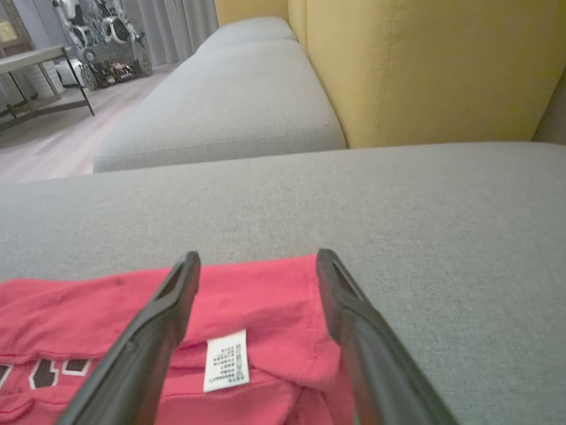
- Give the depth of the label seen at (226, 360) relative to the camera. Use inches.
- 6.1 in.
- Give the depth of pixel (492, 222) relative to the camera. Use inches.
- 10.7 in.
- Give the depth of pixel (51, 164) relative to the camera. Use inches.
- 56.5 in.
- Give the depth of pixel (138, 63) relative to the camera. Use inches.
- 114.5 in.
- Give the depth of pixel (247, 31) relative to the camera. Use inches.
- 70.0 in.
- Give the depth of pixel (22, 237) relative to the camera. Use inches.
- 12.0 in.
